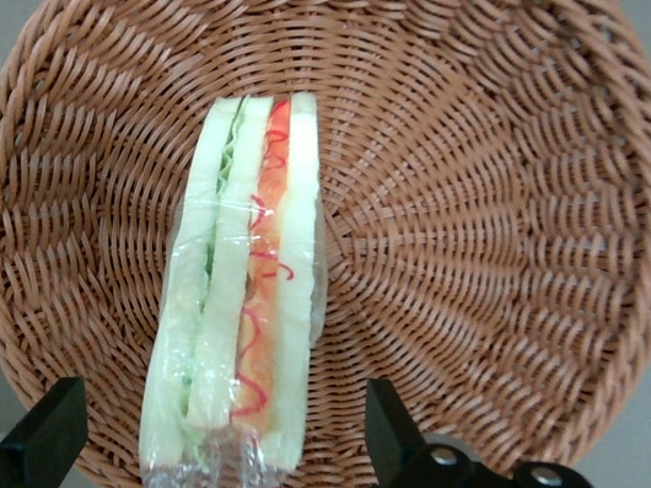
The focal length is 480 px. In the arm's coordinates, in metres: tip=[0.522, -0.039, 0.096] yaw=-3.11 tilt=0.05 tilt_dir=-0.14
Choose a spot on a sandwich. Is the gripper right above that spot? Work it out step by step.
Sandwich: at (237, 312)
Where the gripper would land: (229, 386)
Error right in the image ≈ 0.004 m
Error up in the image ≈ 0.029 m
Image right, in the arm's axes = (cos(yaw), sin(yaw)) = (cos(-3.11), sin(-3.11)) = (-1.000, -0.032)
Image up, in the arm's axes = (-sin(yaw), cos(yaw)) = (0.032, -1.000)
Move = error right × image right + error up × image up = 0.004 × (-1.000, -0.032) + 0.029 × (0.032, -1.000) = (-0.003, -0.029) m
Target = tip + move = (0.522, -0.039) + (-0.003, -0.029) = (0.519, -0.068) m
Distance to move = √((-0.003)² + (-0.029)²) = 0.029 m
Lined up (within 0.02 m)? 0.029 ≥ 0.02, so no
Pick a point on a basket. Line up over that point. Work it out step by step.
Basket: at (482, 178)
Where the gripper would land: (229, 386)
Error right in the image ≈ 0.112 m
Error up in the image ≈ 0.066 m
Image right, in the arm's axes = (cos(yaw), sin(yaw)) = (cos(-3.11), sin(-3.11)) = (-1.000, -0.032)
Image up, in the arm's axes = (-sin(yaw), cos(yaw)) = (0.032, -1.000)
Move = error right × image right + error up × image up = 0.112 × (-1.000, -0.032) + 0.066 × (0.032, -1.000) = (-0.110, -0.070) m
Target = tip + move = (0.522, -0.039) + (-0.110, -0.070) = (0.412, -0.109) m
Distance to move = √((-0.110)² + (-0.070)²) = 0.130 m
Lined up to begin with (within 0.02 m)? 0.130 ≥ 0.02, so no
